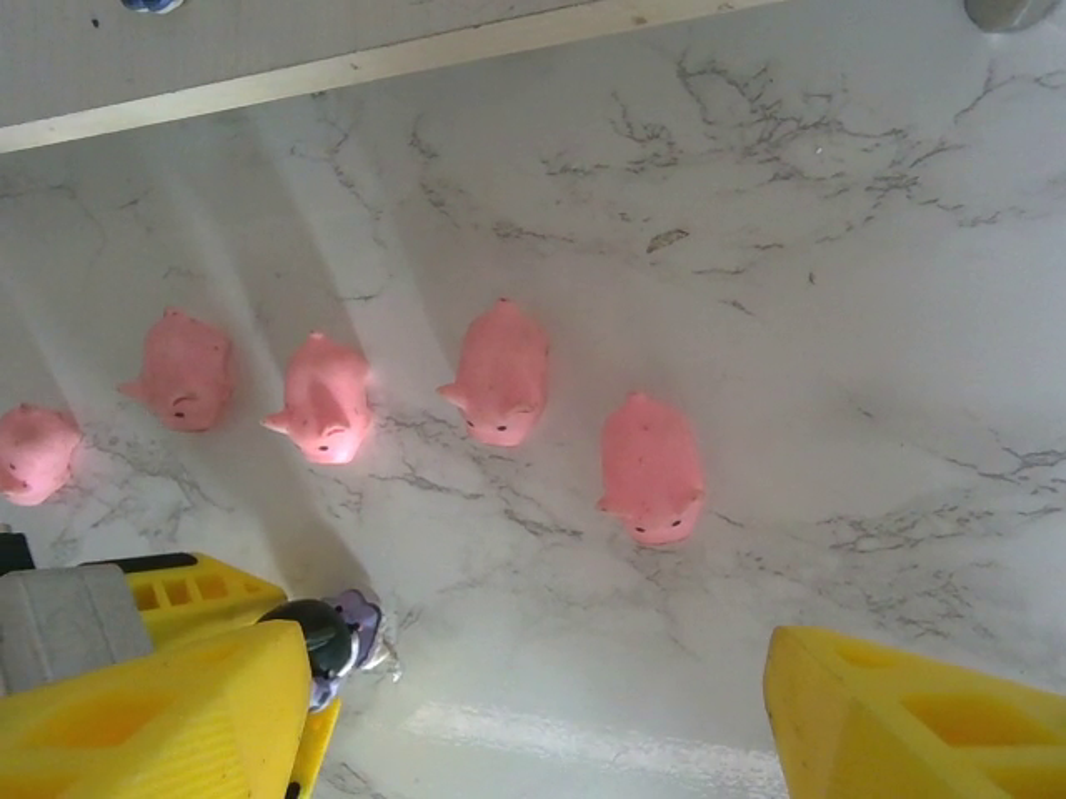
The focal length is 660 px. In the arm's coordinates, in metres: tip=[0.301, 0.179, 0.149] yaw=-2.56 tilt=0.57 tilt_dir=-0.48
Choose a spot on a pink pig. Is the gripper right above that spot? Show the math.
Pink pig: pixel (497, 390)
Going straight down, the gripper lands at: (648, 541)
Error right in the image ≈ -0.048 m
Error up in the image ≈ 0.047 m
Image right, in the arm's axes = (cos(yaw), sin(yaw)) = (cos(-2.56), sin(-2.56)) = (-0.836, -0.549)
Image up, in the arm's axes = (-sin(yaw), cos(yaw)) = (0.549, -0.836)
Move = error right × image right + error up × image up = -0.048 × (-0.836, -0.549) + 0.047 × (0.549, -0.836) = (0.066, -0.013) m
Target = tip + move = (0.301, 0.179) + (0.066, -0.013) = (0.367, 0.166) m
Distance to move = √(0.066² + (-0.013)²) = 0.067 m
Lined up (within 0.02 m)? 0.067 ≥ 0.02, so no
